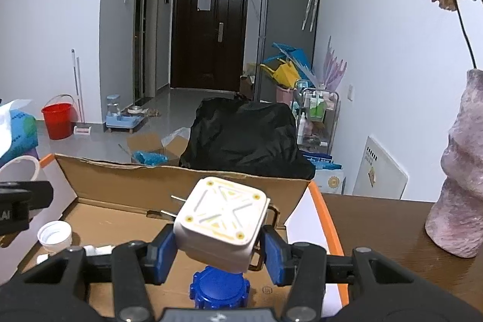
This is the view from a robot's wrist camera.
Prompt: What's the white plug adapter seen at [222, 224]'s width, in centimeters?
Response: 3.8 cm

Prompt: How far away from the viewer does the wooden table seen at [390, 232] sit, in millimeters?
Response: 331 mm

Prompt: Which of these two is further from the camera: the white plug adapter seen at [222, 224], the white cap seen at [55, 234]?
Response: The white cap

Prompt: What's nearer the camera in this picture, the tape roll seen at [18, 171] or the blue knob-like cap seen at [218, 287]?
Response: The tape roll

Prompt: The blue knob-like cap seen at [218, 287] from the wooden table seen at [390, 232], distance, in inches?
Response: 10.1 in

